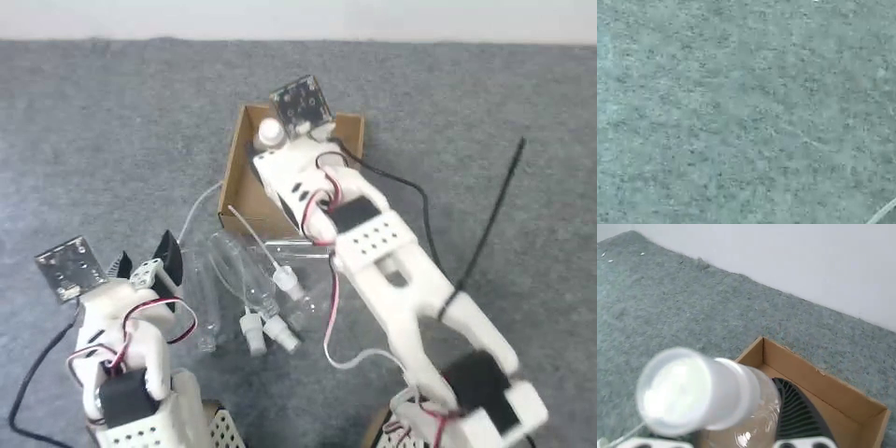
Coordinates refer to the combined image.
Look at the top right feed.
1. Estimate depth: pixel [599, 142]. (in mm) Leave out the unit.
250
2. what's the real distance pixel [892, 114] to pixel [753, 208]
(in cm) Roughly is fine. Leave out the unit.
9
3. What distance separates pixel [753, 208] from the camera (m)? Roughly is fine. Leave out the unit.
0.23
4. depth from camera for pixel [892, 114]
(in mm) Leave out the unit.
266
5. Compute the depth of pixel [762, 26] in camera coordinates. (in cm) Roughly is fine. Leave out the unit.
30
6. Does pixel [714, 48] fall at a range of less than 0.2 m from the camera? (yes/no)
no
